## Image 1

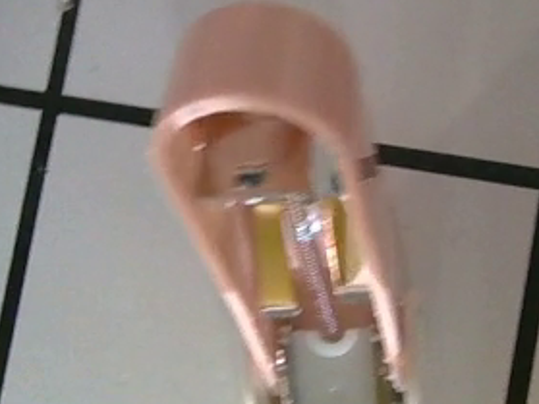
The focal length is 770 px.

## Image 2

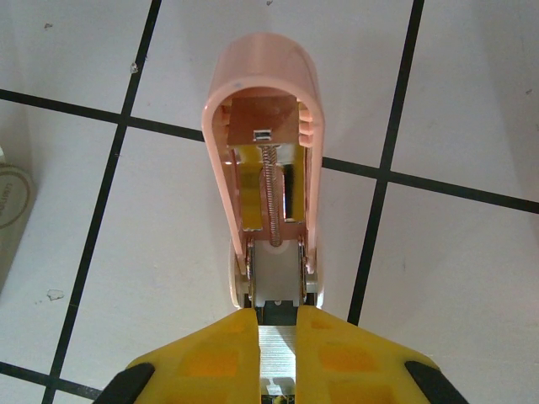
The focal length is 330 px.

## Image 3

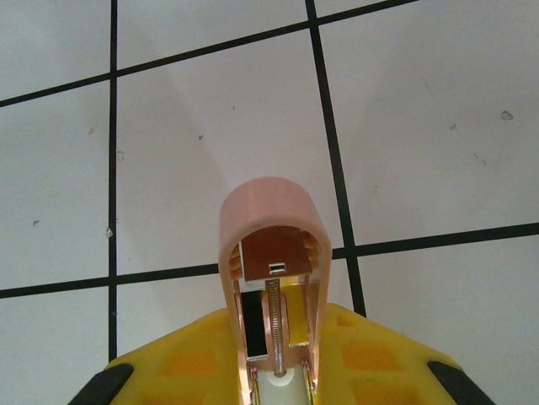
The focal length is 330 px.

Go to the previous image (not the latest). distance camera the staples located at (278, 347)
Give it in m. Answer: The staples located at (278, 347) sits about 0.101 metres away.
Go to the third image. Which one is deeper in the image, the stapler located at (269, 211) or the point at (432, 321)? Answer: The point at (432, 321), it's more distant.
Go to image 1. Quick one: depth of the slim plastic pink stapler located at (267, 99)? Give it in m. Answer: The slim plastic pink stapler located at (267, 99) sits about 0.075 metres away.
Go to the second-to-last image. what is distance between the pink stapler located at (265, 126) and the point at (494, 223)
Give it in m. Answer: About 0.098 metres.
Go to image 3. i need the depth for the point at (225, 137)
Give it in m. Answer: Estimated at 0.143 metres.
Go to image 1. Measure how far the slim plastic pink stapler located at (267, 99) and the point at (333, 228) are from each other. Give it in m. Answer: approx 0.028 metres
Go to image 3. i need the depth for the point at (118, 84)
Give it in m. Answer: About 0.163 metres from the camera.
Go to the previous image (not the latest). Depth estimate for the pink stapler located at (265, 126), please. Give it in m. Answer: 0.062 metres, roughly.
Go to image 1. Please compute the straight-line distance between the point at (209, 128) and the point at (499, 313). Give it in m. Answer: The distance is about 0.076 metres.
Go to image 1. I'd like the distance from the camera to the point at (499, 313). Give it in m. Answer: 0.133 metres.
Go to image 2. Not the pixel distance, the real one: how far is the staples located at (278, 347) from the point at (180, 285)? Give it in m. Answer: About 0.043 metres apart.
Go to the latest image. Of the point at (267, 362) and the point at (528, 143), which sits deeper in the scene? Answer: The point at (528, 143) is further.
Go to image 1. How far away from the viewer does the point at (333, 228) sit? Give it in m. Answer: Approximately 0.098 metres.
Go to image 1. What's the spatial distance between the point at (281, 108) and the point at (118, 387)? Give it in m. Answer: Roughly 0.093 metres in a straight line.
